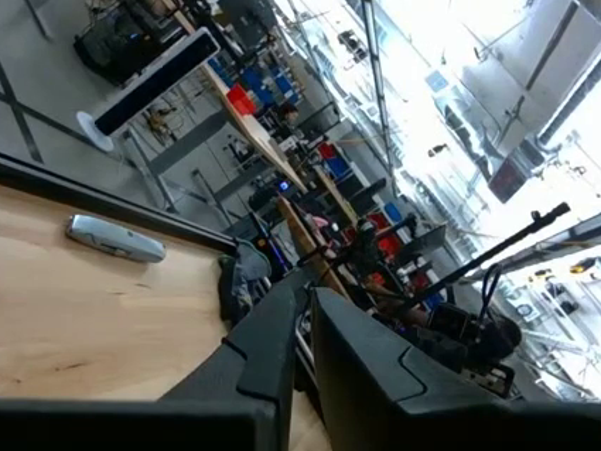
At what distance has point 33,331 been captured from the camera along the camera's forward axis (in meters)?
0.296

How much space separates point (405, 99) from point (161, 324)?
159.75 inches

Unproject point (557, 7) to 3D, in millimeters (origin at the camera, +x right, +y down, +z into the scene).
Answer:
(1514, -1291, 2840)

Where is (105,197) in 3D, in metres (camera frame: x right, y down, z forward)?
(-0.211, -0.031, 0.476)

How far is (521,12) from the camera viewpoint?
10.088ft

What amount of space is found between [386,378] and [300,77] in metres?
4.397

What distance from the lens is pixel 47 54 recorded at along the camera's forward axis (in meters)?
2.393

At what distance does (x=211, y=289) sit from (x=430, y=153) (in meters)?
3.905

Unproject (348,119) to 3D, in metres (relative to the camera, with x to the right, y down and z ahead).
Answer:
(0.431, -0.979, 4.286)

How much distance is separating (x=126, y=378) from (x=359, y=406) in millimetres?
337

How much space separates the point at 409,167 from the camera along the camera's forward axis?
4326mm

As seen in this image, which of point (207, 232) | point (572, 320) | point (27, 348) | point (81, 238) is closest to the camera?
point (27, 348)

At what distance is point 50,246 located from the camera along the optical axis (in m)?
0.367

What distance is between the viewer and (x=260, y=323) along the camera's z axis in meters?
0.081

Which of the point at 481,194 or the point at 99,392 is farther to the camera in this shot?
the point at 481,194

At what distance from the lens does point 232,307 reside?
636 millimetres

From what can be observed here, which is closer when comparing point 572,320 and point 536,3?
point 536,3

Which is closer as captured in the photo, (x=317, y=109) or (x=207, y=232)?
(x=207, y=232)

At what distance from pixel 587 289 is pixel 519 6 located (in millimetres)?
2304

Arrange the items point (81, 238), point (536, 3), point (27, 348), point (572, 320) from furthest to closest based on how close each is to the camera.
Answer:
point (572, 320) > point (536, 3) > point (81, 238) > point (27, 348)

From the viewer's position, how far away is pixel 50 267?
13.83 inches

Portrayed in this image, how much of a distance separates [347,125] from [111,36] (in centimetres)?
224.7

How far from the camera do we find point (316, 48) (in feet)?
13.715
